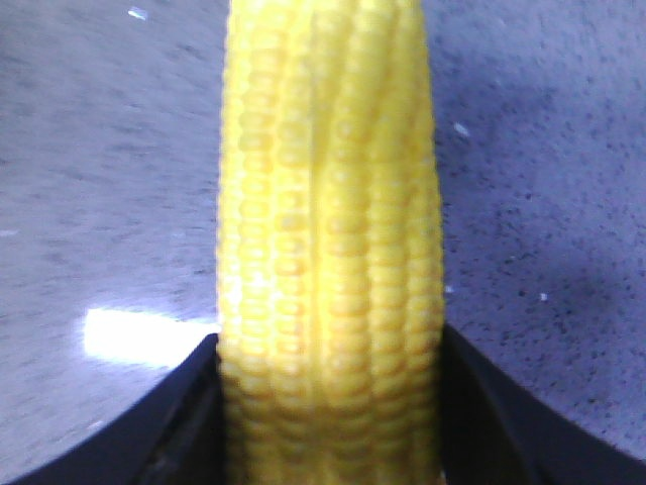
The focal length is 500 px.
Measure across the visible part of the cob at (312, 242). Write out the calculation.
Real size ≈ 4.4 cm
Edge pixels: (217, 242), (441, 242)
Size in the image = 441 − 217 = 224 px
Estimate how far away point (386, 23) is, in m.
0.094
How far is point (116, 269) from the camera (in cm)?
23.5
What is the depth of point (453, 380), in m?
0.090
